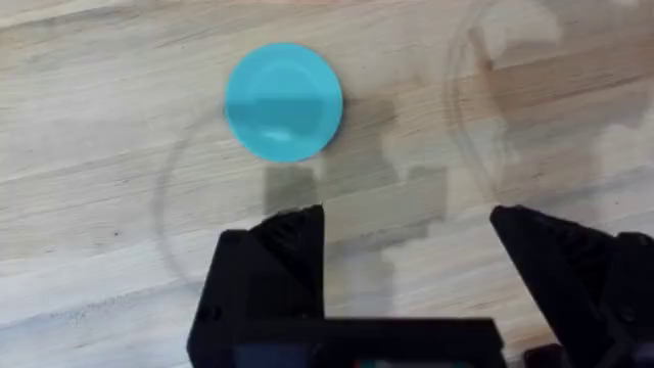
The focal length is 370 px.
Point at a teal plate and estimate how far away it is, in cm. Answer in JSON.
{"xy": [284, 93], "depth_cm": 37.0}
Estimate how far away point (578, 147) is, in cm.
40.5
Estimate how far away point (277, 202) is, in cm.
38.7
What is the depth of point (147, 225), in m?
0.38
